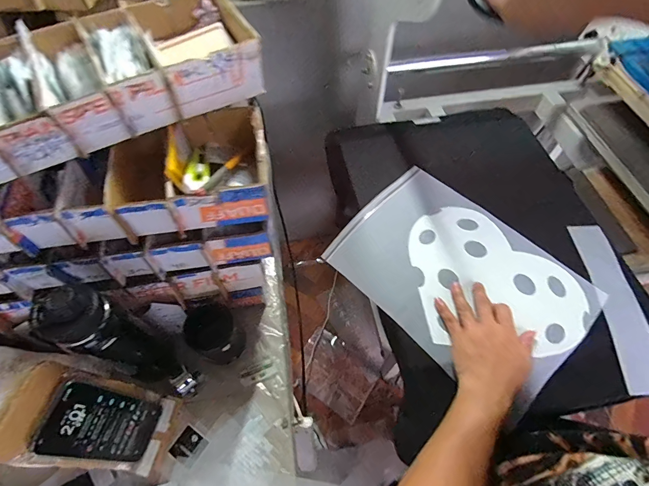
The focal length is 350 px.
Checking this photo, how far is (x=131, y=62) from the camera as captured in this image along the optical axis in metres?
0.437

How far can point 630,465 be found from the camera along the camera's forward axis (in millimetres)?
301

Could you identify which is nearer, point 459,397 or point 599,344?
point 459,397

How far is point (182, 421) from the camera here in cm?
58.5

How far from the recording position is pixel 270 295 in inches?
27.89

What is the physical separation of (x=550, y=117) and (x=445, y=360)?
0.920m

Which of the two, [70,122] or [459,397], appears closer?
[70,122]

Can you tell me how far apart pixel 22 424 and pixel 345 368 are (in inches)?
45.49

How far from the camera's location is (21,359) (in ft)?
1.788

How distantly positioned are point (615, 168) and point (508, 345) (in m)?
0.560

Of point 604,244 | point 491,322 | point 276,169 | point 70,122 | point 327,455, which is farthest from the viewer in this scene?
point 276,169

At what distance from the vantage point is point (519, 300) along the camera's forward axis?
1.826 feet

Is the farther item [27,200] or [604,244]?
[604,244]

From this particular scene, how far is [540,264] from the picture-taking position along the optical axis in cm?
58.6

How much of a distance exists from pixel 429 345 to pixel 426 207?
0.256 meters

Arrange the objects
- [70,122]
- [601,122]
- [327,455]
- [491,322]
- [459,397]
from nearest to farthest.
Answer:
1. [70,122]
2. [459,397]
3. [491,322]
4. [601,122]
5. [327,455]

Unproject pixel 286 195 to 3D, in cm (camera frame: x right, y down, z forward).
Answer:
(-17.7, -22.0, 161.9)

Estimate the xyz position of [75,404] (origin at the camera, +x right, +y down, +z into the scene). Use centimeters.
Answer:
(-30.2, 19.6, 42.1)

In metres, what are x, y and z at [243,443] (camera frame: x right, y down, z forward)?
(-0.133, 0.329, 0.570)

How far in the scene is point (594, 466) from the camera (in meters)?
0.330

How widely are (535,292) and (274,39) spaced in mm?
897

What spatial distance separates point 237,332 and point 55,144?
397 millimetres

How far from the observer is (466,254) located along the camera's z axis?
0.597 metres
